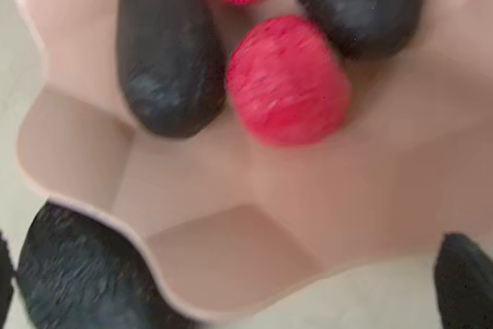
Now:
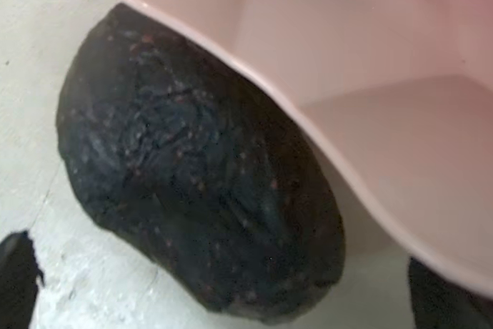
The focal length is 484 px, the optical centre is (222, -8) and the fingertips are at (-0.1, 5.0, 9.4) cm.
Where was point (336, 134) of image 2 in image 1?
[163, 253]
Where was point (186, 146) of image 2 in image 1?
[87, 276]
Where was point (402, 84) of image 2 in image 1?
[212, 215]
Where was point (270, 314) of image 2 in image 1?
out of view
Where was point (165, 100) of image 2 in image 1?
[74, 250]
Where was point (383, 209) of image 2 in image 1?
[168, 287]
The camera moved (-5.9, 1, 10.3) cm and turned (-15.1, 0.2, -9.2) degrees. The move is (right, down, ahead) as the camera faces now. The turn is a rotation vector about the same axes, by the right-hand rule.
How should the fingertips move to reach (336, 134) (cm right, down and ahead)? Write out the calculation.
Same point in image 1: (163, 253)
Lens distortion: small
Corrected for the turn = (163, 253) rotated by (15.1, -0.2, 9.2) degrees = (139, 95)
Parallax in x = 139 − 336 = -197 px
Pixels from centre = 139 − 222 = -83 px
Depth = (focal length × move right − pixels from centre × move ahead) ÷ parallax = (484 × (-5.9) − (-83) × 10.3) ÷ (-197) = (-2855.6 − (-854.9)) ÷ (-197) = -2000.7 ÷ (-197) = 10.2 cm
Right of the camera ≈ 2.4 cm
Down from the camera ≈ 2.8 cm
From the fingertips = (right, down, depth) − fingertips = (2.4, 2.8, 10.2) − (-0.1, 5.0, 9.4) = (2.5, -2.2, 0.8) cm
Between the fingers? no
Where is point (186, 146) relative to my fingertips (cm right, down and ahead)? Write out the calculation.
Same point in image 1: (87, 276)
Lens distortion: small
Corrected for the turn = (87, 276) rotated by (15.1, -0.2, 9.2) degrees = (69, 103)
Parallax in x = 69 − 186 = -117 px
Pixels from centre = 69 − 222 = -153 px
Depth = (focal length × move right − pixels from centre × move ahead) ÷ parallax = (484 × (-5.9) − (-153) × 10.3) ÷ (-117) = (-2855.6 − (-1575.9)) ÷ (-117) = -1279.7 ÷ (-117) = 10.9 cm
Right of the camera ≈ -0.8 cm
Down from the camera ≈ 3.3 cm
From the fingertips = (right, down, depth) − fingertips = (-0.8, 3.3, 10.9) − (-0.1, 5.0, 9.4) = (-0.7, -1.7, 1.5) cm
Between the fingers? no
